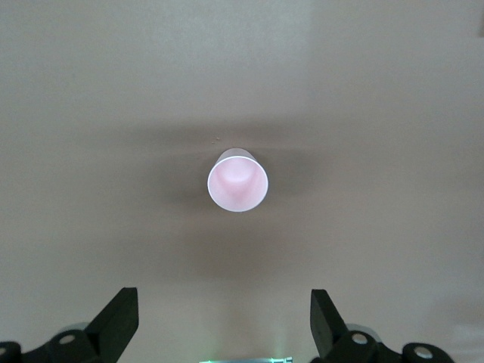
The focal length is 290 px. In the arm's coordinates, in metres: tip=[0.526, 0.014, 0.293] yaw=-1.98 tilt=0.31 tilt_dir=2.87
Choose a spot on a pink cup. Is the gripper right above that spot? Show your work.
Pink cup: pixel (237, 183)
Where the gripper would land: (227, 155)
Error right in the image ≈ 0.014 m
Error up in the image ≈ -0.053 m
Image right, in the arm's axes = (cos(yaw), sin(yaw)) = (cos(-1.98), sin(-1.98)) = (-0.398, -0.917)
Image up, in the arm's axes = (-sin(yaw), cos(yaw)) = (0.917, -0.398)
Move = error right * image right + error up * image up = 0.014 * (-0.398, -0.917) + (-0.053) * (0.917, -0.398) = (-0.054, 0.008) m
Goal = tip + move = (0.526, 0.014) + (-0.054, 0.008) = (0.472, 0.022) m
Length of the move = sqrt((-0.054)^2 + 0.008^2) = 0.055 m
Lined up (within 0.02 m)? 0.055 >= 0.02, so no
